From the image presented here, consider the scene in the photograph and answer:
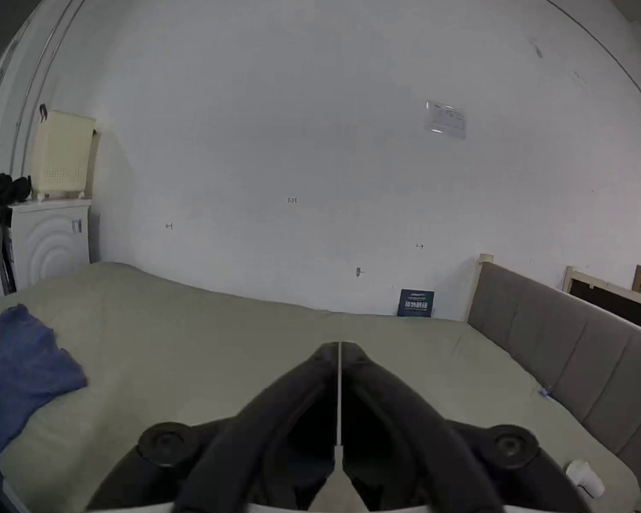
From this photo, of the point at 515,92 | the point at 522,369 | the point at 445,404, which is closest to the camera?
the point at 445,404

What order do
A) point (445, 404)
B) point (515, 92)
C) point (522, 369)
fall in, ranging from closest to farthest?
point (445, 404)
point (522, 369)
point (515, 92)

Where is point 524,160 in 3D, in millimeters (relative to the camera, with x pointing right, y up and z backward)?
(1102, 505, -946)

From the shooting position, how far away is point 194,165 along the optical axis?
1.037 meters

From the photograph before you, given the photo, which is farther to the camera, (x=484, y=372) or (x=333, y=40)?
(x=333, y=40)

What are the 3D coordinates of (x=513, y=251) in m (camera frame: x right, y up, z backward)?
(1.039, 0.009, -1.047)

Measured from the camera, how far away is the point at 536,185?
0.965 meters

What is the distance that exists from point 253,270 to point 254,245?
0.390 feet

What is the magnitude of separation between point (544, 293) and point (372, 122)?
0.979 m

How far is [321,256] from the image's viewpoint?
43.15 inches

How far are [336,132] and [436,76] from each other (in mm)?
610

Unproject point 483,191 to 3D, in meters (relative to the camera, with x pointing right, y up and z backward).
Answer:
(0.805, 0.314, -1.001)

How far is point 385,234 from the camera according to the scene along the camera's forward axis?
1068 mm

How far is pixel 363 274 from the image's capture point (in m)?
1.105

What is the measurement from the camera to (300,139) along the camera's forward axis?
3.272 ft

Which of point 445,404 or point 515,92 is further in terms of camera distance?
point 515,92

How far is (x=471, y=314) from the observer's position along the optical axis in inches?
39.25

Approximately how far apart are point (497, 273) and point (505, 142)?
2.340ft

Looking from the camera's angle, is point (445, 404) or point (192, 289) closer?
point (445, 404)

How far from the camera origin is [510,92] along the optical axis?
86.7 cm

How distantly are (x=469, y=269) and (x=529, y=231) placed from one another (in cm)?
45.6

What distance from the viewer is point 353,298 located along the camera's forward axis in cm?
112.7

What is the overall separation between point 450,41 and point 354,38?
54.1cm
